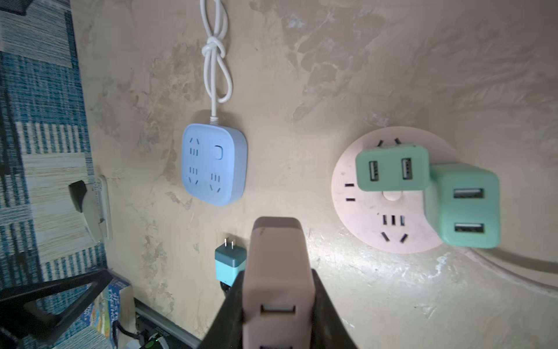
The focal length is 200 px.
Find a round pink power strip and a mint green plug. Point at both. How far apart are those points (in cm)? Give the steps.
Round pink power strip: at (382, 217), depth ~ 17.0 cm
Mint green plug: at (392, 169), depth ~ 12.3 cm
Difference across the image ~ 4.3 cm
Depth difference = 17.0 - 12.3 = 4.7 cm
Distance = sqrt(difference across the image**2 + depth difference**2) = sqrt(4.3**2 + 4.7**2) = 6.4 cm
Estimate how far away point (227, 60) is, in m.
0.263
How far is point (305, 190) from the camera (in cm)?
23.3
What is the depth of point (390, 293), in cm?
20.3
